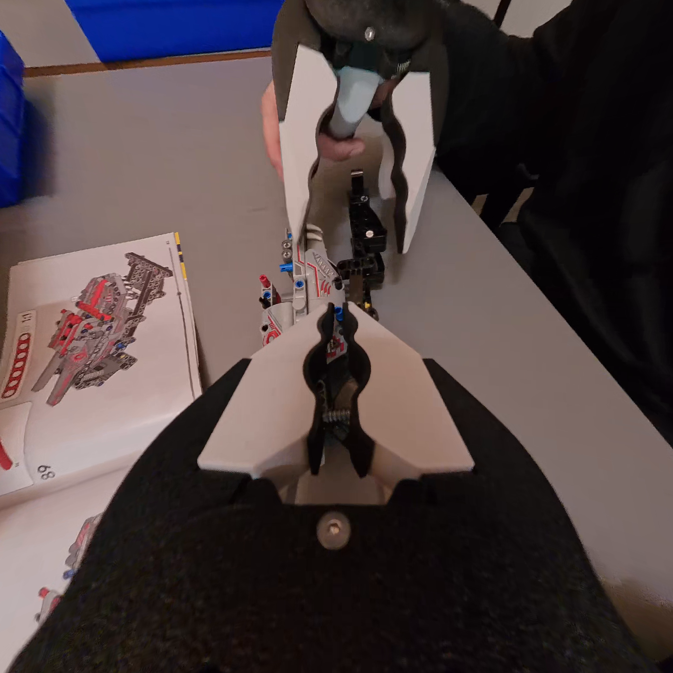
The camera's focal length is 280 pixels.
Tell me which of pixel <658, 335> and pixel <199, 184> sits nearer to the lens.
Pixel <658, 335>
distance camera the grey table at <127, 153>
305 mm
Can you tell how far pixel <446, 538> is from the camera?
49 mm
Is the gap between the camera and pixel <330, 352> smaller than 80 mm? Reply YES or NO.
NO
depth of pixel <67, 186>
278 mm
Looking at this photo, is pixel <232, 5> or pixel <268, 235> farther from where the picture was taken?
Pixel <232, 5>
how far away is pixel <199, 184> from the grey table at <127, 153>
94 mm
